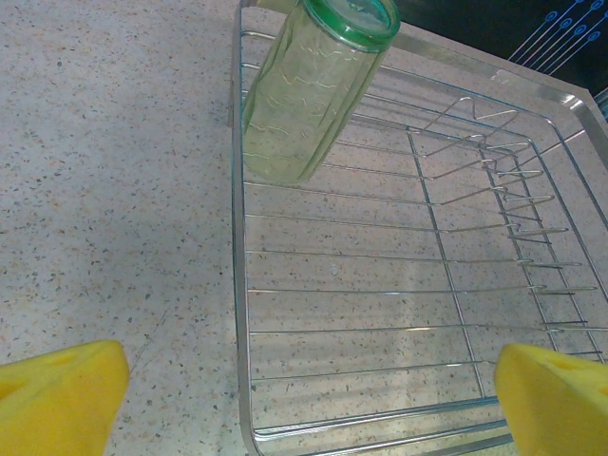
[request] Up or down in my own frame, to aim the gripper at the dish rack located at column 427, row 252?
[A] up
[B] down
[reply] B
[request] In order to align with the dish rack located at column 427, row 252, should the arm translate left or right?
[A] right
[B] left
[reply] A
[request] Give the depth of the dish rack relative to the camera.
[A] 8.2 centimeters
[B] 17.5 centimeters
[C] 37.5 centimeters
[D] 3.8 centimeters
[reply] C
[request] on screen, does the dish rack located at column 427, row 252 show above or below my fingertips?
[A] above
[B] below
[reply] A
